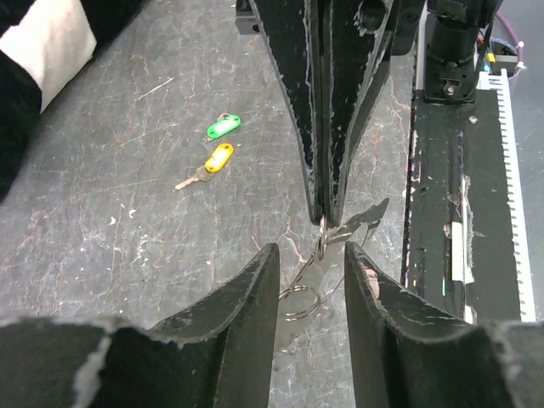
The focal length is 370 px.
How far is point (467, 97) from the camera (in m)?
0.496
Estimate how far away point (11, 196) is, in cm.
47.7
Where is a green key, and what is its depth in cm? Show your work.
Pixel: (230, 121)
Edges: (207, 134), (238, 116)
Size in pixels = √((238 − 207)² + (134 − 116)²) = 36 px
Real size ≈ 5.0 cm
Depth = focal length × real size ÷ size in pixels = 370 × 5.0 ÷ 36 = 51.4 cm
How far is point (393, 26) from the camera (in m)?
0.140
